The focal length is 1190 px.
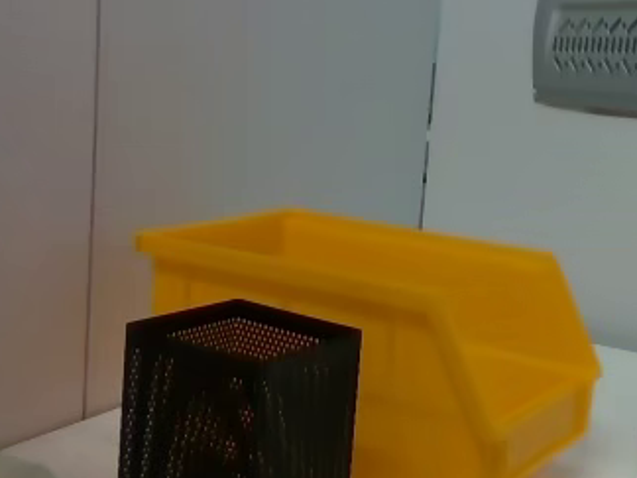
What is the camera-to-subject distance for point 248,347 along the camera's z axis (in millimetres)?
547

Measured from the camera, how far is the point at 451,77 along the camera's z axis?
101.0 cm

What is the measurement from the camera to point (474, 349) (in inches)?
26.64

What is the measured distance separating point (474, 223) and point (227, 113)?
0.316 metres

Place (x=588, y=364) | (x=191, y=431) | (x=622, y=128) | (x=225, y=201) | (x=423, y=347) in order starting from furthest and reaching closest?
(x=622, y=128)
(x=225, y=201)
(x=588, y=364)
(x=423, y=347)
(x=191, y=431)

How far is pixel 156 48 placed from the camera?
2.312 ft

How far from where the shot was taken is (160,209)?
73.3 centimetres

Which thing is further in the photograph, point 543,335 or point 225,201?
point 225,201

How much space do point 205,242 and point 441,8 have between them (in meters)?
0.419

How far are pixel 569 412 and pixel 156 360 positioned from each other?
0.243 m

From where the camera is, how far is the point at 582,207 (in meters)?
0.966

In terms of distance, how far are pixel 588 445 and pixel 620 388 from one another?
0.134m

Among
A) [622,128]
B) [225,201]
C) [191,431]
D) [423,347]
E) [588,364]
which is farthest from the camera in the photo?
[622,128]

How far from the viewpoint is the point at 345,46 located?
34.81 inches

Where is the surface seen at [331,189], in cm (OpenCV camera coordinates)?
(0.9, -3.7, 90.1)

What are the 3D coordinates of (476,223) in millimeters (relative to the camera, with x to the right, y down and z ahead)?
(135, -13, 1014)

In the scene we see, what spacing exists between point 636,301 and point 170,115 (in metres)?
0.432

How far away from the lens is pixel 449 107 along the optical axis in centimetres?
101.4

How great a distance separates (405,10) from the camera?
95.5cm

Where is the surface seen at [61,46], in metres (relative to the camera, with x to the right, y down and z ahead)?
(-0.134, -0.101, 0.642)

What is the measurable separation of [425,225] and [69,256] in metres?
0.432

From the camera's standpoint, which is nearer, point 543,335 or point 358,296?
point 358,296

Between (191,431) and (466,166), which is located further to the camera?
(466,166)
